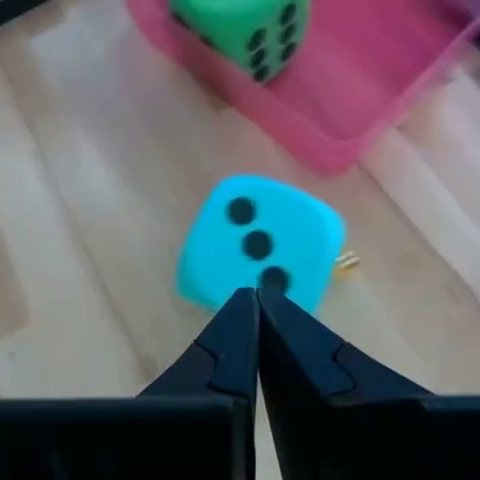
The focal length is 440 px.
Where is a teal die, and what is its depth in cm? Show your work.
Position in the image: (267, 235)
Opposite edges: (192, 227), (331, 277)
Apparent size = √((331 - 192)² + (277 - 227)²) = 148 px
True size ≈ 8.0 cm
Distance = focal length × true size / apparent size = 440 × 8.0 / 148 = 23.8 cm
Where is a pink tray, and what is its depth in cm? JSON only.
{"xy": [379, 46], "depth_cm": 35.5}
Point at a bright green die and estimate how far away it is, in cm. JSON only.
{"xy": [252, 28], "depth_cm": 28.9}
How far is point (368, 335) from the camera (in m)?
0.290
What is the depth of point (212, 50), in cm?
29.8
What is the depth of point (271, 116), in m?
0.306
